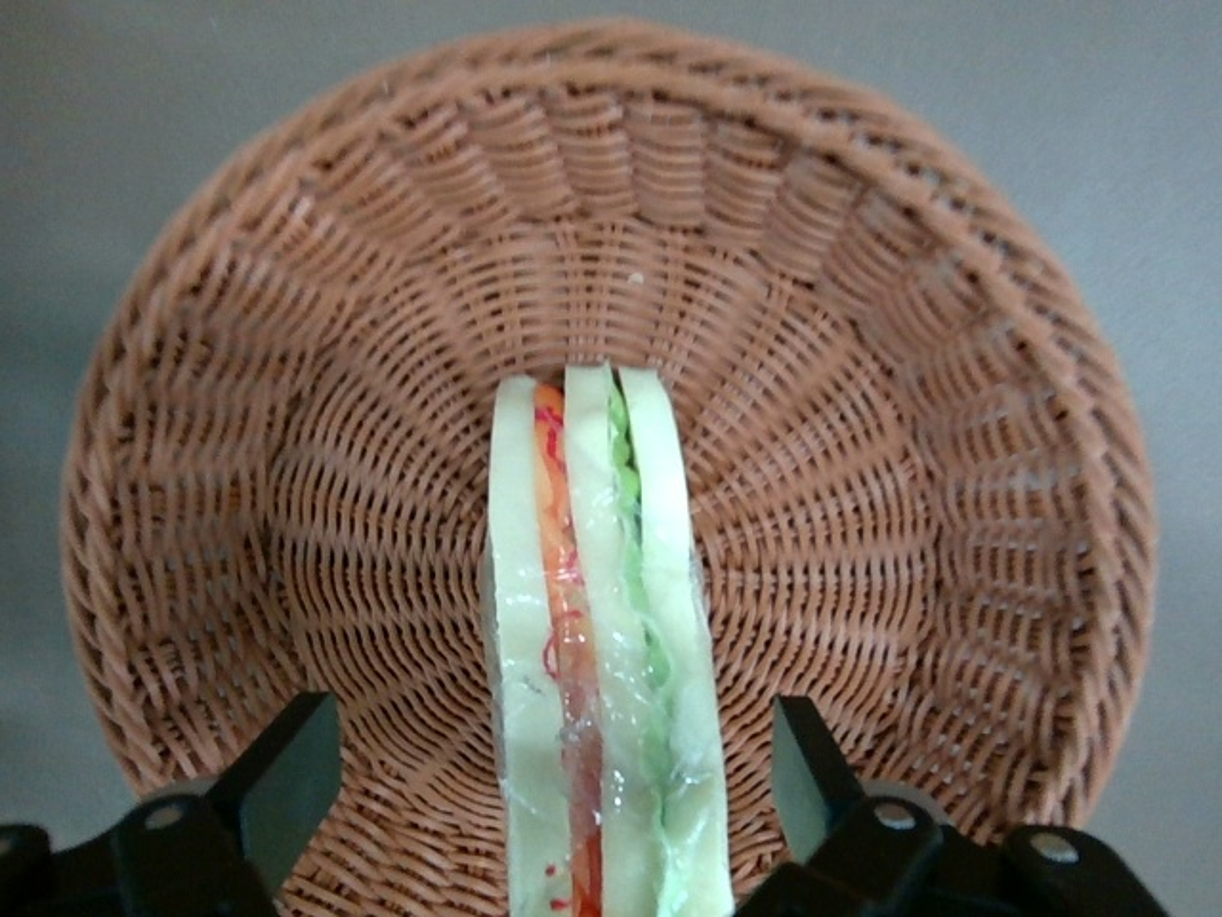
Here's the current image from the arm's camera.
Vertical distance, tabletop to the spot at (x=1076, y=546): 5 centimeters
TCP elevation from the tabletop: 9 centimeters
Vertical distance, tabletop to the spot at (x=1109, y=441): 5 centimeters
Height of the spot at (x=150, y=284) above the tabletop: 5 centimeters
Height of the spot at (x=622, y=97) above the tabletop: 5 centimeters
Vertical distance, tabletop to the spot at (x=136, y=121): 0 centimeters
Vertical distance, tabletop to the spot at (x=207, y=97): 0 centimeters
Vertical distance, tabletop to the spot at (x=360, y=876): 3 centimeters
